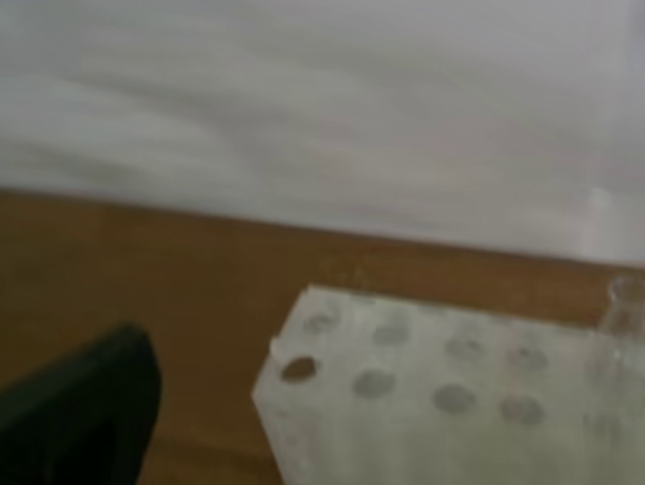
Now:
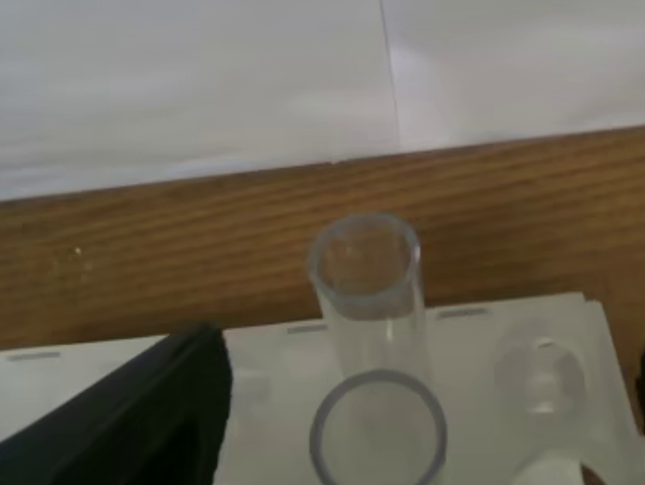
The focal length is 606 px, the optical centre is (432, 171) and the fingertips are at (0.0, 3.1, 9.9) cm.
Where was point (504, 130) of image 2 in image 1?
out of view
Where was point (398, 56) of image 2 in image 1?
[596, 196]
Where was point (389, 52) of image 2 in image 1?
[591, 192]
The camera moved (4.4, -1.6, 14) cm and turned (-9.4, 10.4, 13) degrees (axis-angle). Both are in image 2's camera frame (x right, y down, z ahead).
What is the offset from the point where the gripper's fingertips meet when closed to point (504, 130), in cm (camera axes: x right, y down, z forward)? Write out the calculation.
In image 1: out of view, so can't triangulate
Estimated depth ≈ 29.8 cm
Right of the camera = (x - centre x) × depth / focal length = (504 - 432) × 29.8 / 606 = 3.5 cm
Down from the camera = (y - centre y) × depth / focal length = (130 - 171) × 29.8 / 606 = -2.0 cm
From the fingertips = (right, down, depth) - fingertips = (3.5, -2.0, 29.8) - (0.0, 3.1, 9.9) = (3.5, -5.1, 19.9) cm
If I closed now, would that point be between the fingertips? no
